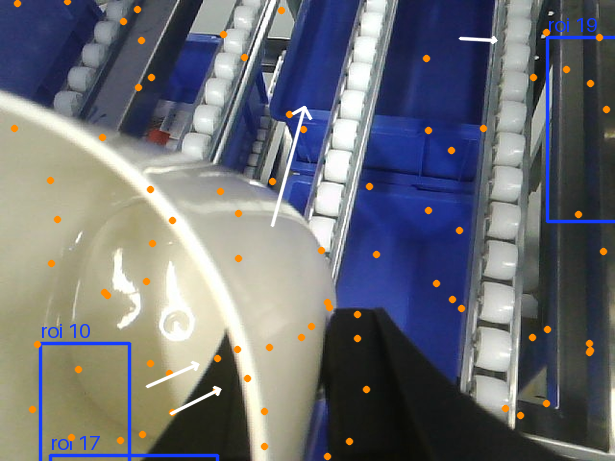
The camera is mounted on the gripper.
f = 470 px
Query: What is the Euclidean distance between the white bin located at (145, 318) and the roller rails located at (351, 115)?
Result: 34.7 cm
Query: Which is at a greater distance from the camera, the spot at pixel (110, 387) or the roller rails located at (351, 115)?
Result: The roller rails located at (351, 115)
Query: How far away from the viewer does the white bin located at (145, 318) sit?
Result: 16.9 cm
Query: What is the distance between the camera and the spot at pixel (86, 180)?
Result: 14.8 cm
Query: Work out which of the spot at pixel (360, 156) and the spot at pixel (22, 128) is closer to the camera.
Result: The spot at pixel (22, 128)
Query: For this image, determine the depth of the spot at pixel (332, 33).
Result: 86.6 cm
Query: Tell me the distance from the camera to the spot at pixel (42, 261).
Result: 15.8 cm
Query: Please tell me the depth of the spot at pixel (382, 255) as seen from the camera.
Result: 94.5 cm
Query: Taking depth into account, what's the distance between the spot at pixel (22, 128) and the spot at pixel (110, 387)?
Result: 9.8 cm
